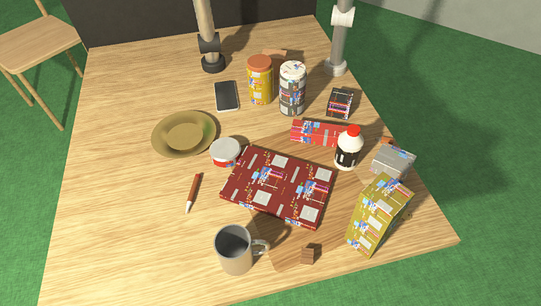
Question: The box at x=339, y=103 or the book at x=279, y=187, farther from camera?
Answer: The box.

Question: The spot at x=227, y=36 or the spot at x=363, y=253, farther from camera?
Answer: The spot at x=227, y=36.

Question: The spot at x=425, y=175 or the can at x=225, y=152, farther from camera?
Answer: The spot at x=425, y=175.

